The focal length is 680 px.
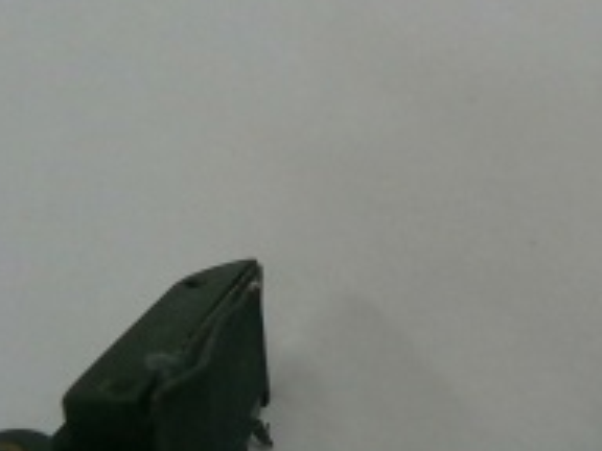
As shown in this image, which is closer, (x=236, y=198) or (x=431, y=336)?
(x=431, y=336)

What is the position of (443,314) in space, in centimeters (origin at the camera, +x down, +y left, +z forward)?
(1.5, -2.3, 11.0)

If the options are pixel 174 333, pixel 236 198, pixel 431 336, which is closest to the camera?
pixel 174 333

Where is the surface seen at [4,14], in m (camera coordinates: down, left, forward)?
(-0.045, 0.062, 0.166)

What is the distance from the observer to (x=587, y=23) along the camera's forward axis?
13.8 cm

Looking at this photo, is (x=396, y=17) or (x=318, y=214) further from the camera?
(x=396, y=17)

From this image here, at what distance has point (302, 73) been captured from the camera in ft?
0.47

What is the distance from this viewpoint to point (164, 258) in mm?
125

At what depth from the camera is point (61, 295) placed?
0.12m

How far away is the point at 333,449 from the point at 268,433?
0.01 meters

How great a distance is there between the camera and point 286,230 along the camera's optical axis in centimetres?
12.4

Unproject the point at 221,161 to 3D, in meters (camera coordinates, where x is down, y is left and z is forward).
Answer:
(-0.012, 0.014, 0.134)

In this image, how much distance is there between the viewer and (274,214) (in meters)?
0.13

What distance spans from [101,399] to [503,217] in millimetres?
77

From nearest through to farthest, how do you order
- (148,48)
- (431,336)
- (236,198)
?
(431,336) < (236,198) < (148,48)

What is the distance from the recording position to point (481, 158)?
125 mm

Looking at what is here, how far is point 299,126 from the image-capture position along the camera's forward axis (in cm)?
13.6

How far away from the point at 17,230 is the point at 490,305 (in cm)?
8.5

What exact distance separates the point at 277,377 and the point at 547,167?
61 mm

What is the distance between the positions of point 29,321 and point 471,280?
0.242 feet

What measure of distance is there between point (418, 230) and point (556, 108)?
39mm

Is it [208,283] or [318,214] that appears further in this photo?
[318,214]

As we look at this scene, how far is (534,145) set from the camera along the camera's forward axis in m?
0.12
